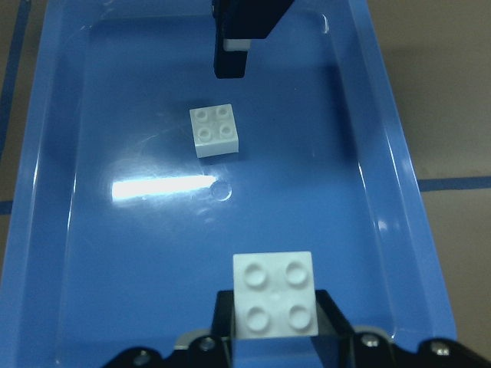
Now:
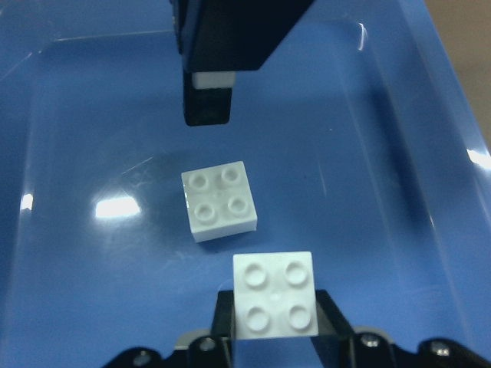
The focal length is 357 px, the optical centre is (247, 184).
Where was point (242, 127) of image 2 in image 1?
[233, 85]
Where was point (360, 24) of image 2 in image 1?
[323, 15]
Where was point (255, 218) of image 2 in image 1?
[237, 140]
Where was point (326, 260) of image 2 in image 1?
[284, 172]
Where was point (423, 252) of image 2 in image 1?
[350, 171]
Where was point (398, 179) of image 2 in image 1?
[339, 123]
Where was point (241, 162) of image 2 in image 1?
[229, 104]
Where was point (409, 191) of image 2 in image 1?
[345, 132]
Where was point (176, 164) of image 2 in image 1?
[186, 108]
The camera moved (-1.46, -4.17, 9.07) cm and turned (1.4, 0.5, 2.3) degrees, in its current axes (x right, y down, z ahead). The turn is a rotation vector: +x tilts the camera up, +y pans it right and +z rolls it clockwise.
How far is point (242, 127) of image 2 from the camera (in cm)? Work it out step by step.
Match in image 1: (233, 85)
Lens distortion: small
With the camera's turn undone = (233, 85) rotated by (-1.4, -0.5, -2.3) degrees = (226, 95)
Shift in y = 95 - 127 = -32 px
Pixels from centre = 95 - 184 = -89 px
Depth = (focal length × move down - pixels from centre × move ahead) / shift = (357 × (-4.17) - (-89) × 9.07) / (-32) = (-1488.69 - (-807.23)) / (-32) = -681.46 / (-32) = 21.3 cm
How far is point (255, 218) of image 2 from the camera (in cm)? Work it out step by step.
Match in image 1: (237, 140)
Lens distortion: small
With the camera's turn undone = (237, 140) rotated by (-1.4, -0.5, -2.3) degrees = (232, 149)
Shift in y = 149 - 218 = -69 px
Pixels from centre = 149 - 184 = -35 px
Depth = (focal length × move down - pixels from centre × move ahead) / shift = (357 × (-4.17) - (-35) × 9.07) / (-69) = (-1488.69 - (-317.45)) / (-69) = -1171.24 / (-69) = 17.0 cm
